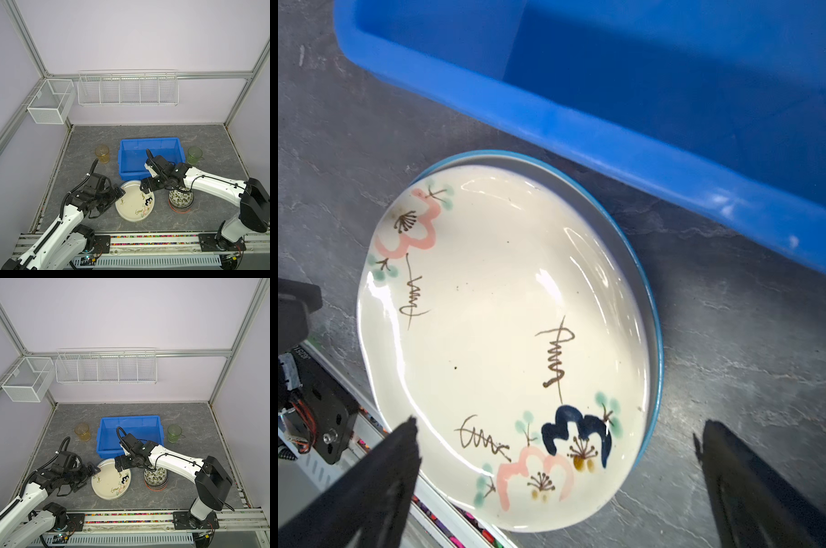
Is the blue-rimmed plate @ 657,332 still farther away than 10 centimetres along the line the tool tip is pointing? Reply YES or NO.
NO
does the gripper need to shift left to line up with the blue-rimmed plate @ 657,332
Reply YES or NO.
NO
